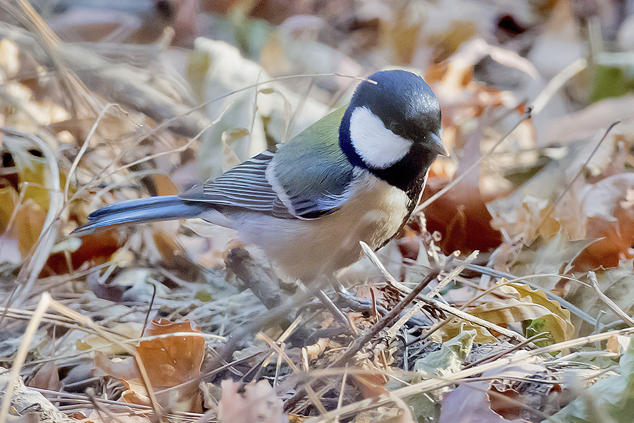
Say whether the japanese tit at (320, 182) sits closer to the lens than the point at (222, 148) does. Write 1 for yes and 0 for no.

1

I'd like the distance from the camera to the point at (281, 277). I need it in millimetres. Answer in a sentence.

From the viewpoint of this photo, the point at (281, 277) is 295 millimetres away.

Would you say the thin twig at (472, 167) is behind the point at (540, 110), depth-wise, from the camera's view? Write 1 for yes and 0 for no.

0

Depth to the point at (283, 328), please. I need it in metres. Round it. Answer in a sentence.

The point at (283, 328) lies at roughly 0.26 metres from the camera.

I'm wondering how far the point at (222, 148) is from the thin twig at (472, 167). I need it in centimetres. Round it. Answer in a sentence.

From the thin twig at (472, 167) to the point at (222, 148) it is 11 centimetres.

